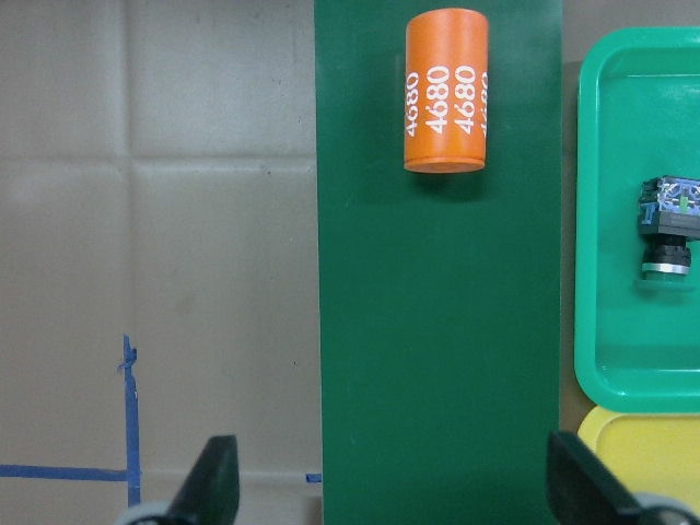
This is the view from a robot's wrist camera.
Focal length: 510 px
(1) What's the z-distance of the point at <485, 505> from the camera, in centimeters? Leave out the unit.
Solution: 31.9
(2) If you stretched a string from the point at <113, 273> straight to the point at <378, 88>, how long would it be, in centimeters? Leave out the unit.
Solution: 25.1
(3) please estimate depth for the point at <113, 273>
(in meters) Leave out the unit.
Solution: 0.396
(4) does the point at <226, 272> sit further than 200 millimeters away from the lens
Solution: Yes.
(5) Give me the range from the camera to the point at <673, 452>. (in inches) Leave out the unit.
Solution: 15.1
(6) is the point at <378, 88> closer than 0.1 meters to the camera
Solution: No.
